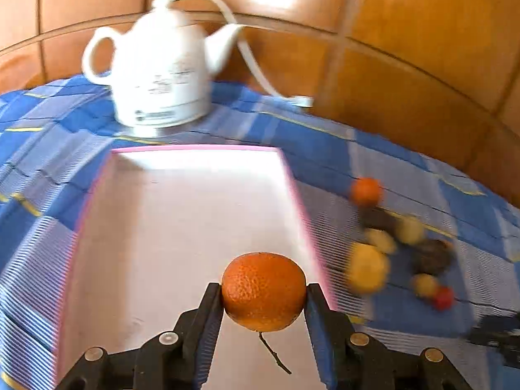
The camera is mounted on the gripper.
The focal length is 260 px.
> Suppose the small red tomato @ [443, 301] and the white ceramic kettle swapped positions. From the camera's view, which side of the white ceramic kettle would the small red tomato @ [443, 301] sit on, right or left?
Left
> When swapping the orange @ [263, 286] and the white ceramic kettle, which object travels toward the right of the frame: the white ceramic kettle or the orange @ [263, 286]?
The white ceramic kettle
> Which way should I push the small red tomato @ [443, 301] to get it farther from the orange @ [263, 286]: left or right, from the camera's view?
Right
